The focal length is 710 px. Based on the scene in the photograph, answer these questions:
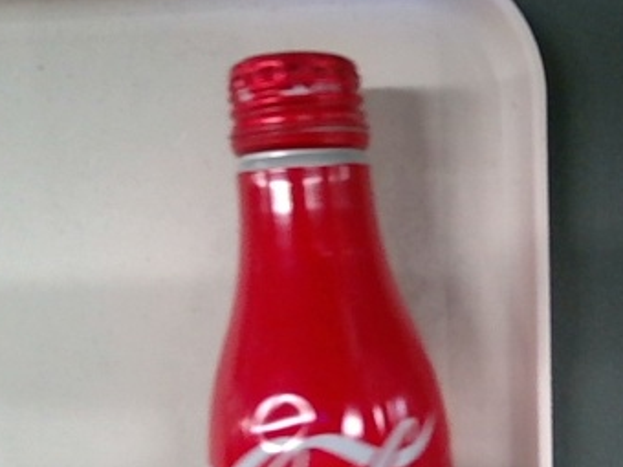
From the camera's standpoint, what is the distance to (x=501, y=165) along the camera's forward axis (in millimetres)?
175

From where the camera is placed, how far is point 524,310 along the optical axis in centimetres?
17.2

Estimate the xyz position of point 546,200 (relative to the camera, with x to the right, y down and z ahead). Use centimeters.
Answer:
(6.0, -0.9, 17.5)

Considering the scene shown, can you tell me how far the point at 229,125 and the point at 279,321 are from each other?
0.071 meters

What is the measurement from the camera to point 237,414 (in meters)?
0.135

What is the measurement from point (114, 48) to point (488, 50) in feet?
0.309

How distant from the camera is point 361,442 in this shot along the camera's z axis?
128 mm

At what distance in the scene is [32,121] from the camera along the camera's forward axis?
0.650 ft

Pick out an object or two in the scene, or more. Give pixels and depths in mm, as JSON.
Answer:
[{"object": "pale tray", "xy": [10, 233], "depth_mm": 200}]

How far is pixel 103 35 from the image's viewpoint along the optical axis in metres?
0.194

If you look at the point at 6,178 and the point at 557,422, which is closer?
the point at 557,422

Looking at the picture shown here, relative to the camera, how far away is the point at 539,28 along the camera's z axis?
0.175 meters

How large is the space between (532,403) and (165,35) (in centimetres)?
13.1

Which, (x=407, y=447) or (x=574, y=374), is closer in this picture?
(x=407, y=447)

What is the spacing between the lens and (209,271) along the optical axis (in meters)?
0.190

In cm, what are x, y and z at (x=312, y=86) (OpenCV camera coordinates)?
(0.1, -2.7, 13.8)

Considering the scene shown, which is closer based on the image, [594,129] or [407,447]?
[407,447]

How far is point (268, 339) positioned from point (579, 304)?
0.086 metres
